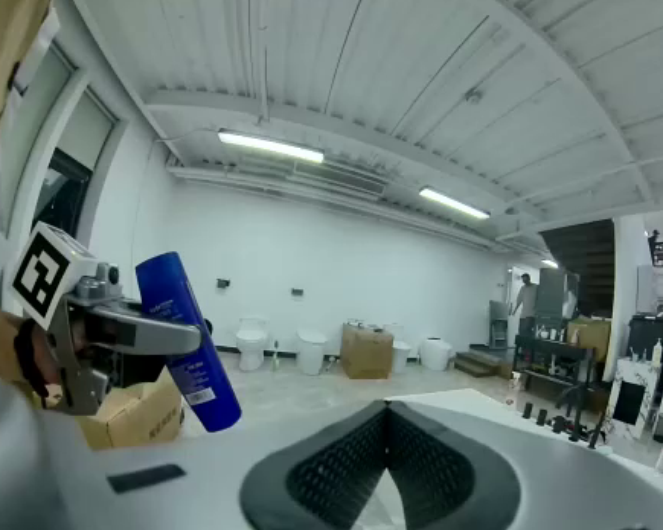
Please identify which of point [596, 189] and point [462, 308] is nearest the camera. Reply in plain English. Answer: Point [596, 189], I think.
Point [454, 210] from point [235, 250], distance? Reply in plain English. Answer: Roughly 3.70 m.
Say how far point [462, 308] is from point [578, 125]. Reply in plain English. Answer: Approximately 3.67 m.
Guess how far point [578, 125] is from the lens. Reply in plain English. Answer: 1.12 m from the camera.
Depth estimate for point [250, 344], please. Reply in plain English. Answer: The camera is 2.80 m from point [250, 344].
